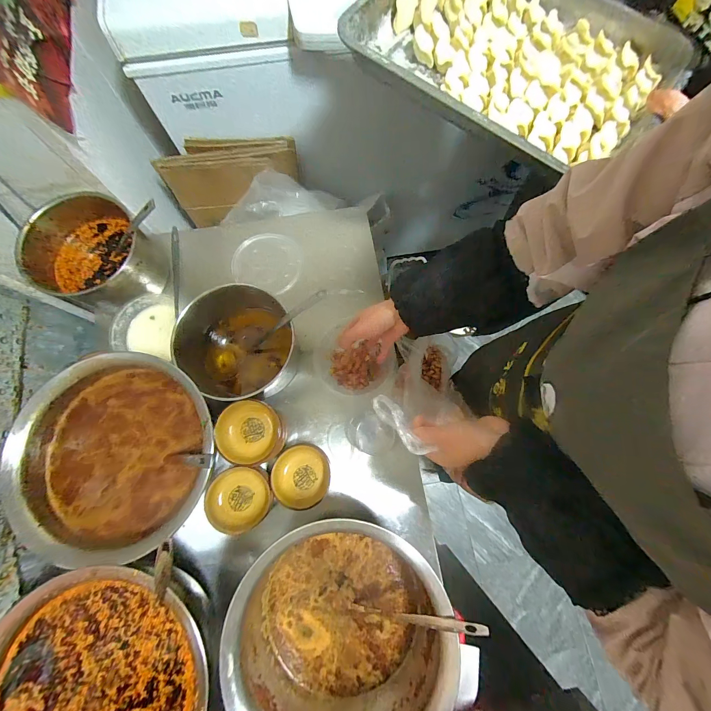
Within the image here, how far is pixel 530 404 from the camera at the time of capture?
0.370 meters

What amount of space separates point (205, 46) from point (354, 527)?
0.811m

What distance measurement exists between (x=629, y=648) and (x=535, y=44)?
66.3 cm

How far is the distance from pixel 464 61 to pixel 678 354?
444 millimetres

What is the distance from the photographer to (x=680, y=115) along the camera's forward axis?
0.637 ft

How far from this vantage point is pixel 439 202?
1051mm

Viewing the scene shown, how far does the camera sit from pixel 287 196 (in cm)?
75.4

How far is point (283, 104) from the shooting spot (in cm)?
65.6

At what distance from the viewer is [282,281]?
0.661 m

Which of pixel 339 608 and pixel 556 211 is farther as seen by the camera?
pixel 339 608

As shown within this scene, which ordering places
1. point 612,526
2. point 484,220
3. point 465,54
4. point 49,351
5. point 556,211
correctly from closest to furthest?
point 612,526 < point 556,211 < point 465,54 < point 49,351 < point 484,220

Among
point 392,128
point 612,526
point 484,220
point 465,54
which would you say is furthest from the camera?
point 484,220

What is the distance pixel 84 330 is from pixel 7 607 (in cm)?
45.7

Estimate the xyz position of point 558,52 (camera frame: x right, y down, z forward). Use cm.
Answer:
(27.0, -40.3, 41.2)

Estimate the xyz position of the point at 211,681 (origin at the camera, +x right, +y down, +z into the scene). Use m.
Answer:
(-0.185, 0.418, 0.397)

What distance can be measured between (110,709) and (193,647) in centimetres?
11.9

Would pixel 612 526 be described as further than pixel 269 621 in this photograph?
No

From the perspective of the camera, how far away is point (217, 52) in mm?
542

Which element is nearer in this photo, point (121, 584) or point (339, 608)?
point (121, 584)

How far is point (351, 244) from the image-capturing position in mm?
695

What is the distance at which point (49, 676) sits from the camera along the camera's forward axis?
40.1 centimetres

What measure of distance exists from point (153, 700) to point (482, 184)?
1.331 m

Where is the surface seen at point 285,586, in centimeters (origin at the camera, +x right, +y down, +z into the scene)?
(-11.2, 36.6, 49.1)
